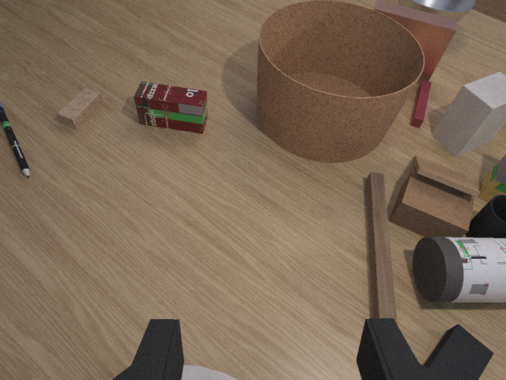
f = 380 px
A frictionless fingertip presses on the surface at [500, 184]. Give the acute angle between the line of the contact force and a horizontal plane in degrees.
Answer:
approximately 0 degrees
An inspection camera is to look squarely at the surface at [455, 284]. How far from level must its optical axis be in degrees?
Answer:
approximately 39 degrees
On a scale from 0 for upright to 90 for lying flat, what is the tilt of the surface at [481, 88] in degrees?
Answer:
approximately 90 degrees
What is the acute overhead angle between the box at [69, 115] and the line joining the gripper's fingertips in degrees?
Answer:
approximately 67 degrees
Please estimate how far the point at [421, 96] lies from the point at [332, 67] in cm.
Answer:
approximately 12.7 centimetres
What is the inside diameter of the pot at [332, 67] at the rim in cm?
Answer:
approximately 17.9 centimetres
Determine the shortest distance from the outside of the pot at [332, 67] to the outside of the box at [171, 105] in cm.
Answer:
approximately 6.0 centimetres
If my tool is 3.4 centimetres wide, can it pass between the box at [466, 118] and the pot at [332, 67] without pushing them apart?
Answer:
yes
